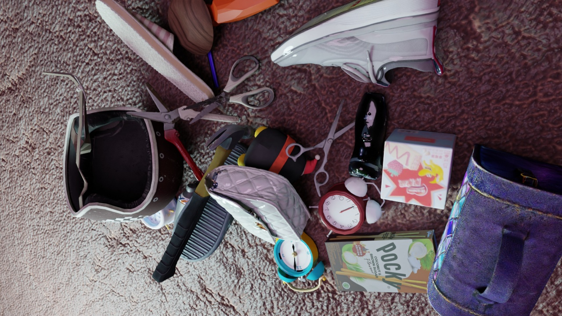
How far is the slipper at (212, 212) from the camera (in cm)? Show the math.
Edges: (245, 145), (189, 262)
Real span across the line of sight ~ 25.9 cm
Span in the image = sqrt((245 - 189)**2 + (262 - 145)**2) = 130 px
Focal length ~ 400 px
Depth = focal length * real span / span in the image = 400 * 25.9 / 130 = 79.7 cm
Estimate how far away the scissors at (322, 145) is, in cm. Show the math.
Edges: (285, 150), (344, 100)
Real span across the line of sight ~ 12.8 cm
Span in the image = sqrt((344 - 285)**2 + (150 - 100)**2) = 77 px
Depth = focal length * real span / span in the image = 400 * 12.8 / 77 = 66.5 cm
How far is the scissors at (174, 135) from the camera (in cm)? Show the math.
Edges: (127, 112), (238, 121)
Real span across the line of sight ~ 20.2 cm
Span in the image = sqrt((238 - 127)**2 + (121 - 112)**2) = 111 px
Depth = focal length * real span / span in the image = 400 * 20.2 / 111 = 72.8 cm
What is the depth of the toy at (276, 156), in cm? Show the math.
Edges: (249, 144), (315, 166)
Real span across the line of sight ~ 12.1 cm
Span in the image = sqrt((315 - 249)**2 + (166 - 144)**2) = 70 px
Depth = focal length * real span / span in the image = 400 * 12.1 / 70 = 69.1 cm
